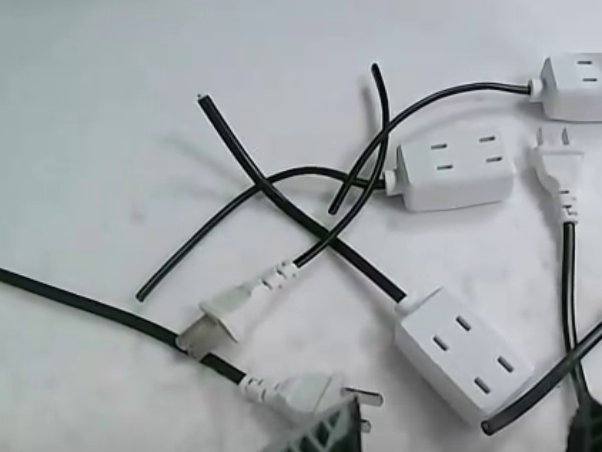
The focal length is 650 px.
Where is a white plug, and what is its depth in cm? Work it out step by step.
Position in the image: (474, 370)
Edge pixels: (401, 302), (507, 401)
Size in pixels = sqrt((507 - 401)^2 + (401 - 302)^2) = 145 px
True size ≈ 4.9 cm
Distance from the camera = focal length * true size / size in pixels = 650 * 4.9 / 145 = 22.0 cm
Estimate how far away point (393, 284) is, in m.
0.233
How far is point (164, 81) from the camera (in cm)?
28.1
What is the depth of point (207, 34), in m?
0.293
